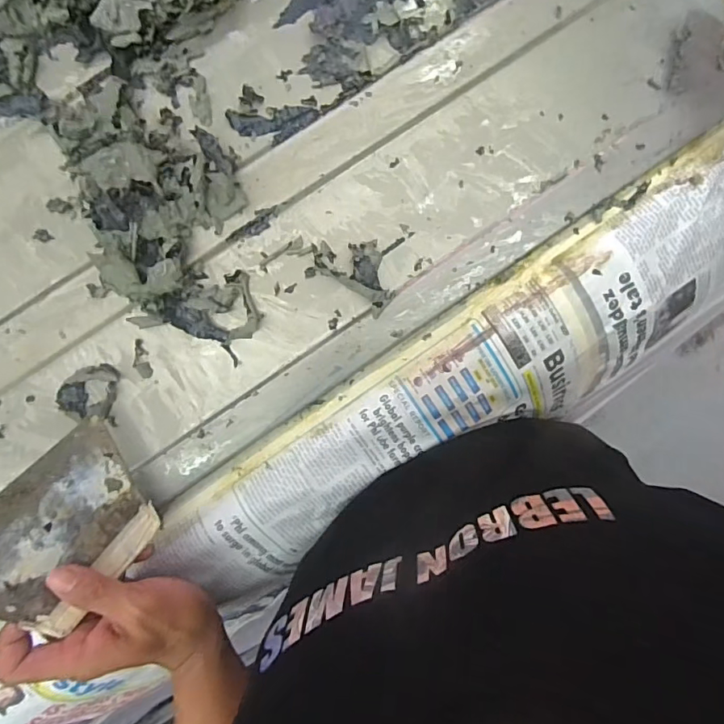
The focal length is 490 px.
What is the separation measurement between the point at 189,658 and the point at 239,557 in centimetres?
7.6

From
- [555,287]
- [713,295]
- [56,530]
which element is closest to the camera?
[56,530]

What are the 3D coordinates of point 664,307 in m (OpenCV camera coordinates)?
(0.278, -0.050, 0.425)

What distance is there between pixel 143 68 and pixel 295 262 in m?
0.185

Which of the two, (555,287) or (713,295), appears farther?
(713,295)

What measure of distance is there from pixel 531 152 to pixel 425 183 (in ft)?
0.307

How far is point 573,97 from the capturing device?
386mm

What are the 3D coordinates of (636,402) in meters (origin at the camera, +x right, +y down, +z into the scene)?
(1.075, 0.154, 1.837)

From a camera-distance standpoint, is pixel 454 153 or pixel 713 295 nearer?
pixel 454 153

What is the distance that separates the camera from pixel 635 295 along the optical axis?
407mm

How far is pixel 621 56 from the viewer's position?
0.382 m

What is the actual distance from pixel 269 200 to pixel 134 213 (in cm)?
9.7

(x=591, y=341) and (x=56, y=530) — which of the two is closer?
(x=56, y=530)

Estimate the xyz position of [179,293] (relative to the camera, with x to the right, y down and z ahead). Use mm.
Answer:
(-140, -55, 389)

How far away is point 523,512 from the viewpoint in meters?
0.271

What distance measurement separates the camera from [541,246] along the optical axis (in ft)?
1.349

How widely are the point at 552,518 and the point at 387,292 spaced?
21.2 cm

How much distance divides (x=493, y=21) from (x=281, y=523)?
449 millimetres

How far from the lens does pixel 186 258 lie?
1.274ft

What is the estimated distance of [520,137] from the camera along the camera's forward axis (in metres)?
0.390

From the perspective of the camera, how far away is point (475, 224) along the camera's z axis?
0.396m

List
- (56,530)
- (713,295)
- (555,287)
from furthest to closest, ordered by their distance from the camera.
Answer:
(713,295) > (555,287) > (56,530)

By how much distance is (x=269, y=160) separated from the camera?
1.256 ft
